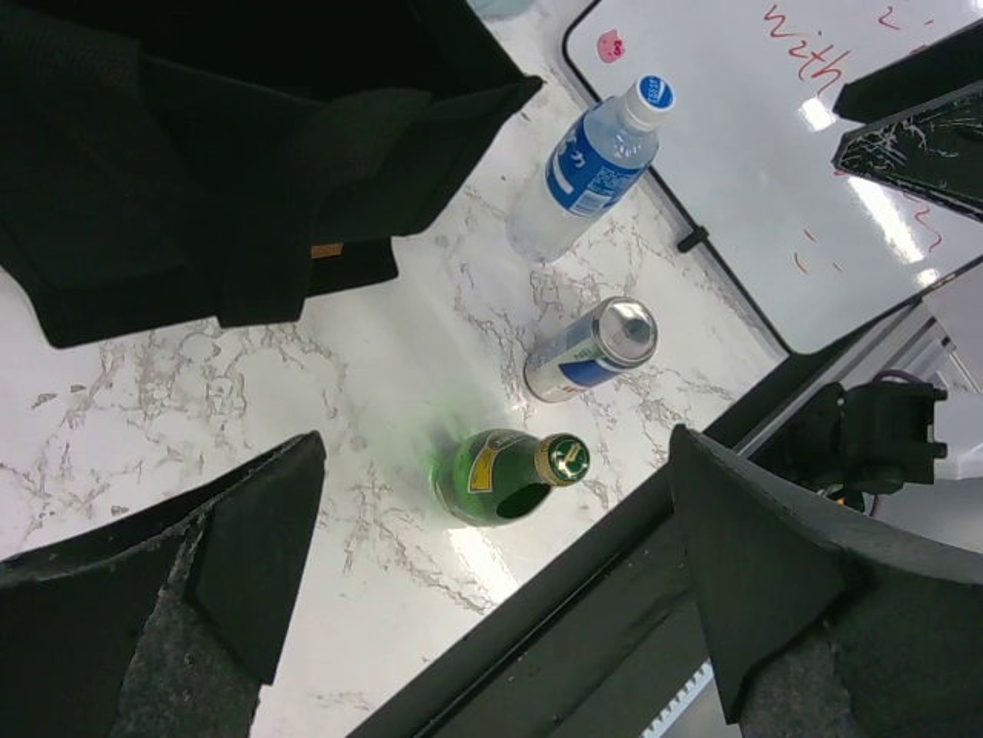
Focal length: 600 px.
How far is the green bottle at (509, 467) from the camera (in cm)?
38.7
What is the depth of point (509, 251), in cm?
56.1
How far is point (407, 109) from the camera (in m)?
0.241
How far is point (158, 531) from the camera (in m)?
0.086
